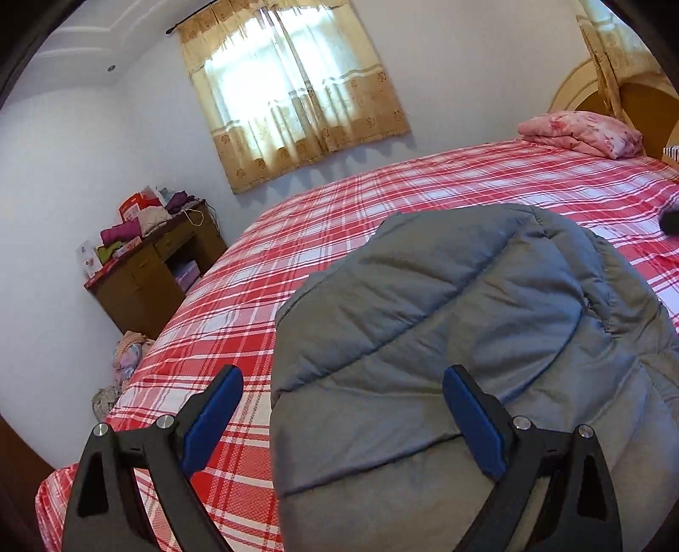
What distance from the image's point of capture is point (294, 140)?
5.783 ft

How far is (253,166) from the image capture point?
6.154 feet

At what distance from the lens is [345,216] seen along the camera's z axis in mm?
676

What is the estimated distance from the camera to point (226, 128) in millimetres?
1683

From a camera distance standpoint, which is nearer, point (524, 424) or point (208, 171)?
point (524, 424)

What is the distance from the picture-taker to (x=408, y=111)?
161.4 centimetres

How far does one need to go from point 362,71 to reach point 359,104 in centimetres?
29.2

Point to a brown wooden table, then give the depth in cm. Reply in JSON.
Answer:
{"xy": [152, 276], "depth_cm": 136.6}

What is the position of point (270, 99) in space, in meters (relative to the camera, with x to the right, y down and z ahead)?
(-0.551, -1.486, 1.565)

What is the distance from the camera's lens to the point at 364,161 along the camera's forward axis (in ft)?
6.20

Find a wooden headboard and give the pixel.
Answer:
[636,106]

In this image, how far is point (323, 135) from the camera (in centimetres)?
171.9

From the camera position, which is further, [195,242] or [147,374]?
[195,242]

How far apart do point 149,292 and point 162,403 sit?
55.64 inches

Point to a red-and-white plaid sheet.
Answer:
(331,204)

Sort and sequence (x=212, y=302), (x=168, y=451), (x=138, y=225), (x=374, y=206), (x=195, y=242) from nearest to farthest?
(x=168, y=451) → (x=212, y=302) → (x=374, y=206) → (x=138, y=225) → (x=195, y=242)

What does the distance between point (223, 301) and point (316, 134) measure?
1.74m

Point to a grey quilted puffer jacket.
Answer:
[458,331]

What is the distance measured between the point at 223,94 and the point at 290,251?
77.37 inches

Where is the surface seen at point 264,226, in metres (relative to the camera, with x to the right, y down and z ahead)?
(-0.290, -0.243, 0.928)

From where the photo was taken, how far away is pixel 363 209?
0.67m
